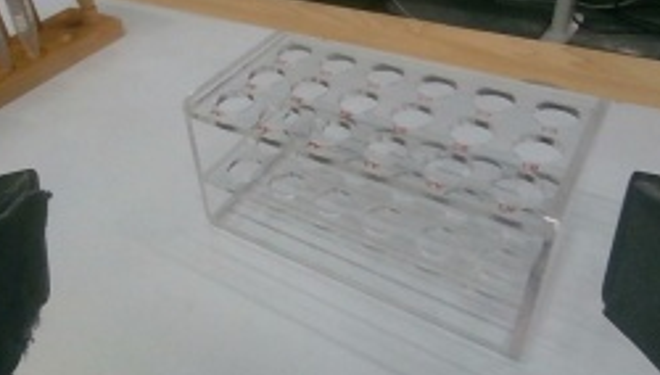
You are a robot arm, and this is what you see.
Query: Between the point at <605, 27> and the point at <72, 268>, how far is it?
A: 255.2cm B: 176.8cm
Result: B
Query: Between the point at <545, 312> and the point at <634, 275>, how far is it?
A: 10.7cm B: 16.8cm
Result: B
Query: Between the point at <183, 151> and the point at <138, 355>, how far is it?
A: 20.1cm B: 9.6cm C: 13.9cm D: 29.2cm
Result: C
